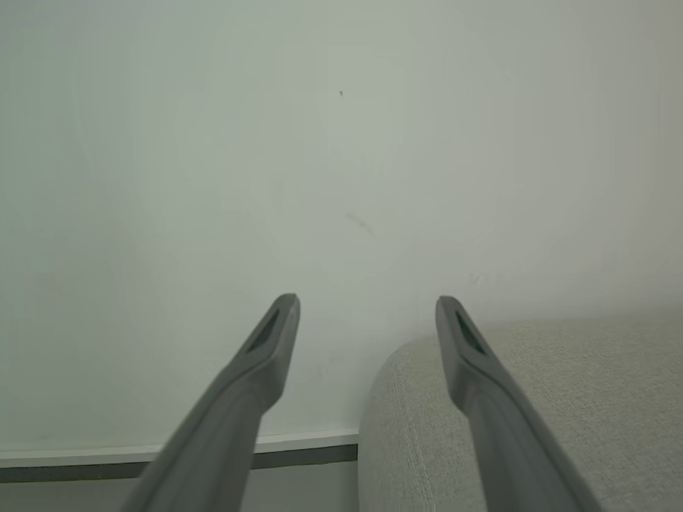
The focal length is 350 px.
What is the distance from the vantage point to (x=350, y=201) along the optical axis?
1.538 ft

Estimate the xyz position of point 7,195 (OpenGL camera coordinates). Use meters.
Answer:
(-0.421, 0.076, -0.454)

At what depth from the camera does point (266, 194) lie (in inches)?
18.23

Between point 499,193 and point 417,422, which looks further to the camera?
point 499,193

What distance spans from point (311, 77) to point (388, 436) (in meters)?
0.396

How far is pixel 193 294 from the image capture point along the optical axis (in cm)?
50.7

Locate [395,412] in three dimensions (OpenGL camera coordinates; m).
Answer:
(0.047, -0.145, -0.309)

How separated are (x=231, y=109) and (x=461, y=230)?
0.331m

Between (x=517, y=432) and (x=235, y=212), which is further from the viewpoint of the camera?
(x=235, y=212)

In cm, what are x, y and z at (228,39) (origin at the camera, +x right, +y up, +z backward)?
(-12.7, 24.0, -40.6)

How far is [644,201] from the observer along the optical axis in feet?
1.550

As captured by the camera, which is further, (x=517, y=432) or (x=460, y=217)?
(x=460, y=217)

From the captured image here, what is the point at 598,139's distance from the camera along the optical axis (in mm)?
444

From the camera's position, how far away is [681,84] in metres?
0.420

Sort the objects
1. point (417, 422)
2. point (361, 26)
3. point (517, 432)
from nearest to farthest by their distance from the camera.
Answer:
point (517, 432)
point (417, 422)
point (361, 26)

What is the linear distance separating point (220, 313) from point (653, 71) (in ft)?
2.207

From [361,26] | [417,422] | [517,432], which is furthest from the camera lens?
[361,26]

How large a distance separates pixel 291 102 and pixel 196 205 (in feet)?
0.581

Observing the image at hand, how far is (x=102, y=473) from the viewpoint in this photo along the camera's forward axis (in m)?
0.598

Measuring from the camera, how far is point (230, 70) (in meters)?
0.417

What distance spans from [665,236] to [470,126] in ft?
1.204

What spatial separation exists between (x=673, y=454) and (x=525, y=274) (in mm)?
346

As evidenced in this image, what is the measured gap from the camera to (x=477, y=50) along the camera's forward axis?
41.2 cm
